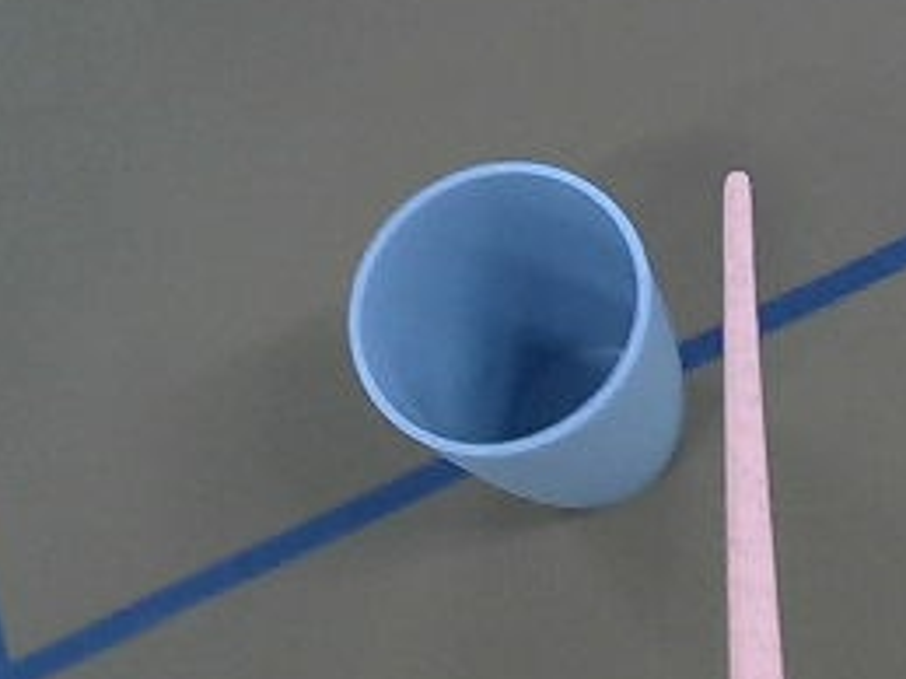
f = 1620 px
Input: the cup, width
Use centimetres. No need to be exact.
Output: 8
